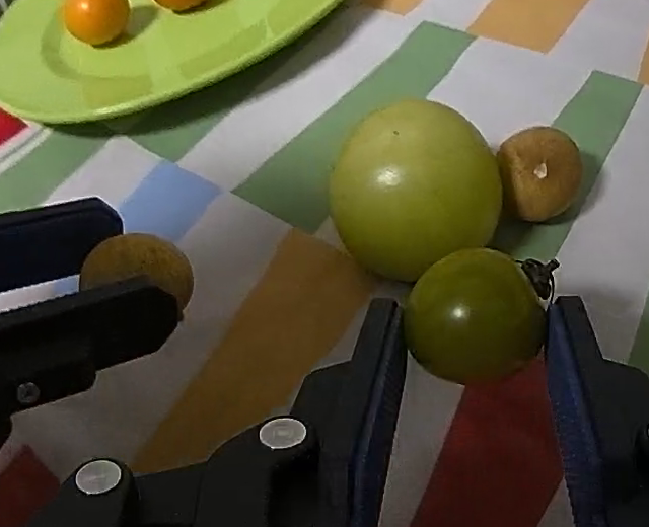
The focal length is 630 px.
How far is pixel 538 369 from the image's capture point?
15.6 cm

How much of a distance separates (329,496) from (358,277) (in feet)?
0.362

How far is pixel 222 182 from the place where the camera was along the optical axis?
22.1cm

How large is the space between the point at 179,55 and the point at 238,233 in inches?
4.35

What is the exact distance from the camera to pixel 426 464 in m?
0.150

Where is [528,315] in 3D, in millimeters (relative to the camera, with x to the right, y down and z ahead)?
(37, 10, 111)

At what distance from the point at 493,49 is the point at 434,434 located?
157mm

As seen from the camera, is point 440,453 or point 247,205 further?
point 247,205

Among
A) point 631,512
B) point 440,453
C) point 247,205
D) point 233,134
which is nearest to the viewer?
point 631,512

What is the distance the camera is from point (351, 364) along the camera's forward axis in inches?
4.06

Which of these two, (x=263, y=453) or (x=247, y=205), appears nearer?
(x=263, y=453)

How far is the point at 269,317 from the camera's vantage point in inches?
7.28

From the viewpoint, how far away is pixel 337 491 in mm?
80

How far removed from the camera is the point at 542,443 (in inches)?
5.70

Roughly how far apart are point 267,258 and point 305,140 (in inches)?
2.04

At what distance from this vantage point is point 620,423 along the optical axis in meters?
0.081

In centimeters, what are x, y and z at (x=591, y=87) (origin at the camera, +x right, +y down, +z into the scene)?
(9.8, -6.4, 20.9)
